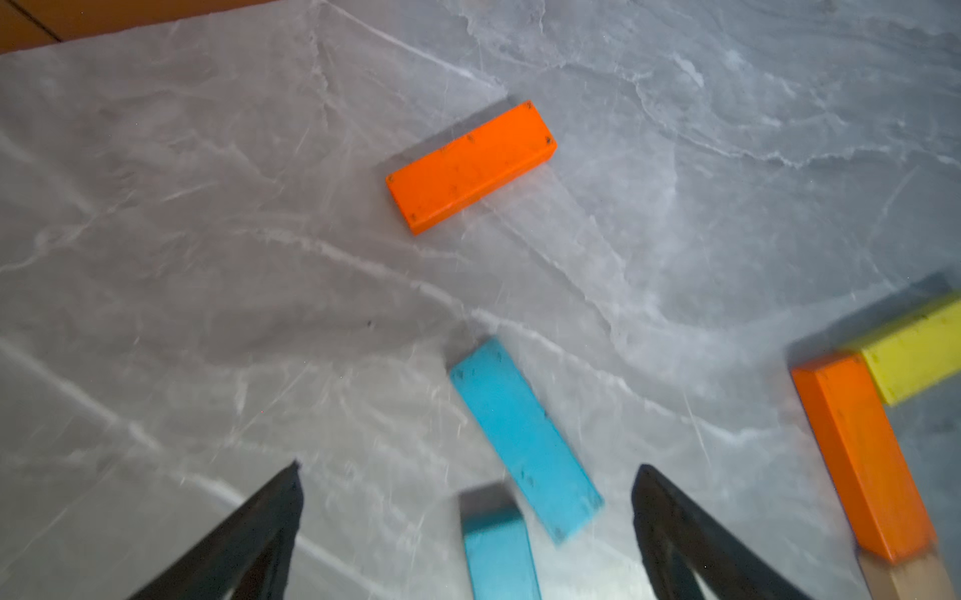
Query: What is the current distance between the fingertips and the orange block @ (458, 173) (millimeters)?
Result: approximately 134 mm
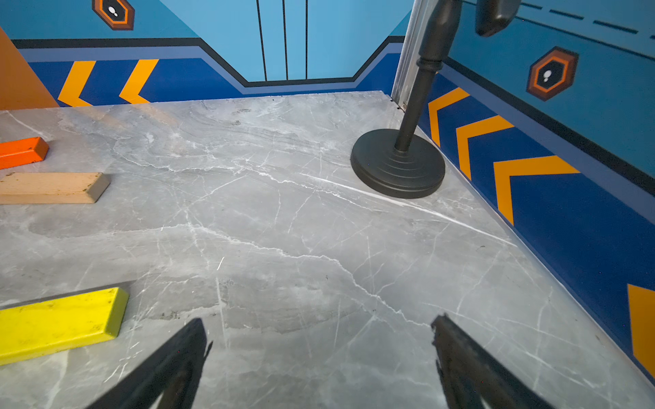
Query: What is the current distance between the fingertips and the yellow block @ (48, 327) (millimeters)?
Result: approximately 185 mm
